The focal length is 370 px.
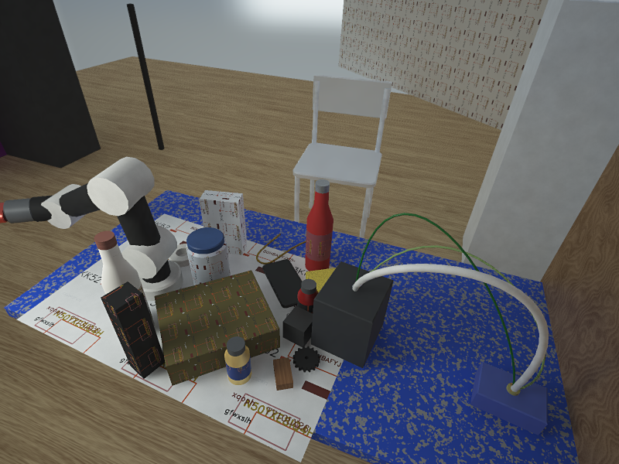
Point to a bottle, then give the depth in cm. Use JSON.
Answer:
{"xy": [237, 361], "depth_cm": 60.8}

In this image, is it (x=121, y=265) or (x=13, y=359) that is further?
(x=13, y=359)

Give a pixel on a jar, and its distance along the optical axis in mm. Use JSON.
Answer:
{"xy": [207, 255], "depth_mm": 747}

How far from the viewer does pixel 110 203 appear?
65.6 centimetres

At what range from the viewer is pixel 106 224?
2.249 m

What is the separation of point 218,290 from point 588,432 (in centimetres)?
66.5

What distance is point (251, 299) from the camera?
0.730m

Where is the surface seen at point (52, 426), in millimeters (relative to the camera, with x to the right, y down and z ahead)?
(-905, 685, 1292)

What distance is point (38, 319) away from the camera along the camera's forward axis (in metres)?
0.744

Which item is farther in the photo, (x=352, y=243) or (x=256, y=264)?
(x=352, y=243)

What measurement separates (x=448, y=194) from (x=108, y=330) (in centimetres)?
247.4

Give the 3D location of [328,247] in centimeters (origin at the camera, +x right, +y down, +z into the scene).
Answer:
(4.4, 3.5, 84.3)

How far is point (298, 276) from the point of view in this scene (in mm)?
859

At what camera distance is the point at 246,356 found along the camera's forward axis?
617 millimetres

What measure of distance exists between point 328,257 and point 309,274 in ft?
0.209

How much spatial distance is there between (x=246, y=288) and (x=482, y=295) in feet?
1.754

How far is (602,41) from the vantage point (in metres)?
1.310

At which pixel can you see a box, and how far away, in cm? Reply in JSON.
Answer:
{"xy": [212, 323], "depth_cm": 67.9}

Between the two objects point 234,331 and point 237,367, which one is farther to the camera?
point 234,331

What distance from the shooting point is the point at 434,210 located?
98.95 inches
